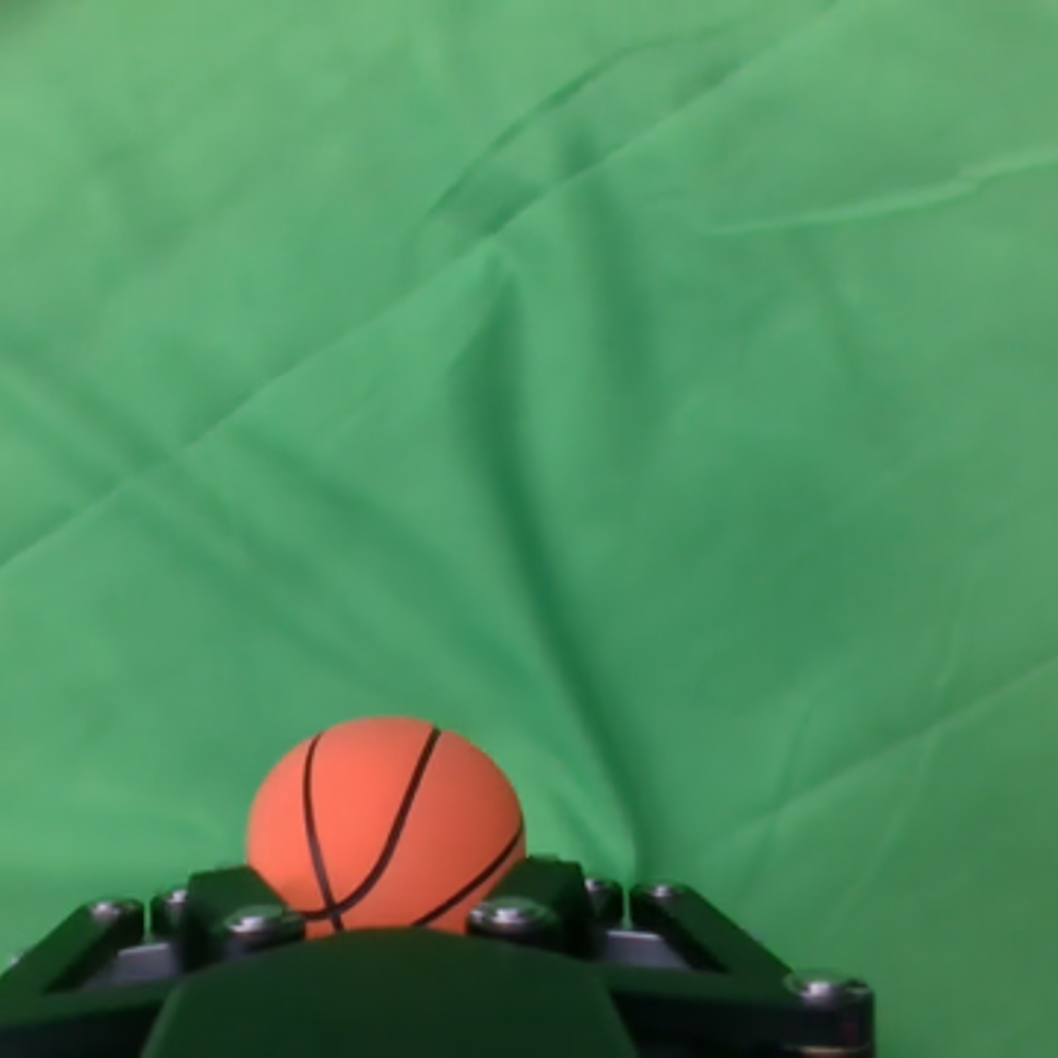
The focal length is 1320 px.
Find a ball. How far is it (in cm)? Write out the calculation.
Location: (383, 812)
Opposite edges: (247, 831), (523, 819)
Span in pixels = √((523 - 247)² + (831 - 819)²) = 276 px
Physical span ≈ 3.4 cm
Distance from the camera = focal length · physical span / span in pixels = 1320 · 3.4 / 276 = 16.3 cm
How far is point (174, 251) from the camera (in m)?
0.378
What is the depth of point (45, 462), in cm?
38.8
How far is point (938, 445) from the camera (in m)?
0.351
